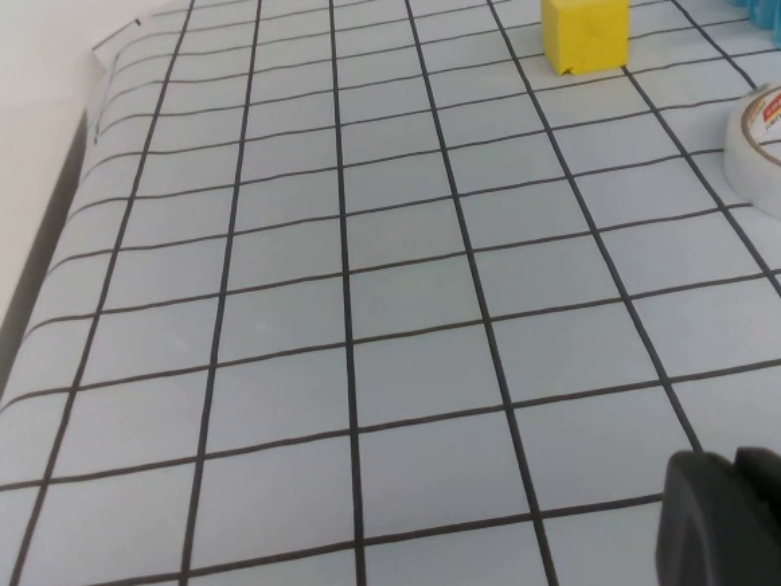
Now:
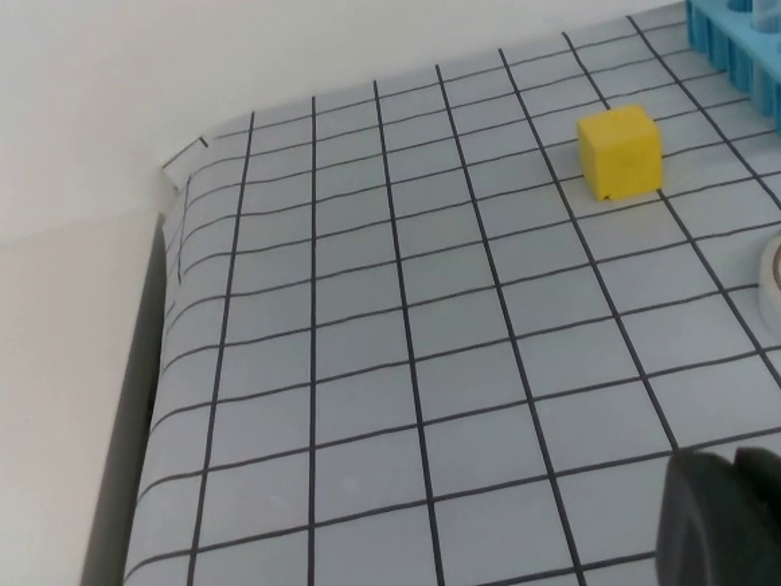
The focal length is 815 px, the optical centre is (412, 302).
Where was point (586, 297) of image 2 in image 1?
[539, 160]
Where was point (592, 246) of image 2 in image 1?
[549, 117]
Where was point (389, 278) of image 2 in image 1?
[325, 144]
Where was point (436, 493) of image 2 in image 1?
[356, 337]
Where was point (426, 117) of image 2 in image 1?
[381, 1]
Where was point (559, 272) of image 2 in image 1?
[511, 138]
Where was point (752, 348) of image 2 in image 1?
[713, 205]
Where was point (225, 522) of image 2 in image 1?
[113, 362]
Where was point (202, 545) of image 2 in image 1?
[84, 383]
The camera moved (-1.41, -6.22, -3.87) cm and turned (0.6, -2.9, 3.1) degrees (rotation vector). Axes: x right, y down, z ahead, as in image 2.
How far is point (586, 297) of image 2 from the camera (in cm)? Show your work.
Match in image 1: (539, 160)
Lens distortion: small
Without the rotation = (539, 160) rotated by (-0.6, 2.9, -3.1) degrees = (574, 160)
Parallax in y = 160 - 297 = -137 px
Pixels from centre = 160 - 302 = -142 px
Depth = (focal length * move down - pixels from centre * move ahead) / parallax = (815 * (-6.22) - (-142) * (-3.87)) / (-137) = (-5069.3 - 549.54) / (-137) = -5618.84 / (-137) = 41.0 cm
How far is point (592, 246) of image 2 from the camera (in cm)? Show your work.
Match in image 1: (549, 117)
Lens distortion: small
Without the rotation = (549, 117) rotated by (-0.6, 2.9, -3.1) degrees = (581, 116)
Parallax in y = 116 - 246 = -130 px
Pixels from centre = 116 - 302 = -186 px
Depth = (focal length * move down - pixels from centre * move ahead) / parallax = (815 * (-6.22) - (-186) * (-3.87)) / (-130) = (-5069.3 - 719.82) / (-130) = -5789.12 / (-130) = 44.5 cm
